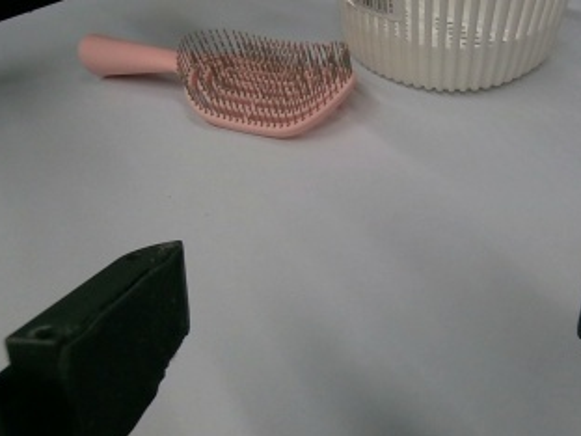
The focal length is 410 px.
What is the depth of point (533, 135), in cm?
22.1
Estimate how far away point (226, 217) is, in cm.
21.1
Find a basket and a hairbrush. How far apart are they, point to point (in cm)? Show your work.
Basket: at (451, 36), depth ~ 22.1 cm
Hairbrush: at (256, 79), depth ~ 26.5 cm
Offset in the image plane ~ 11.7 cm
Depth offset = 26.5 - 22.1 = 4.4 cm
Total distance = sqrt(offset in the image plane**2 + depth offset**2) = sqrt(11.7**2 + 4.4**2) = 12.5 cm
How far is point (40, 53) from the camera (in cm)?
36.6
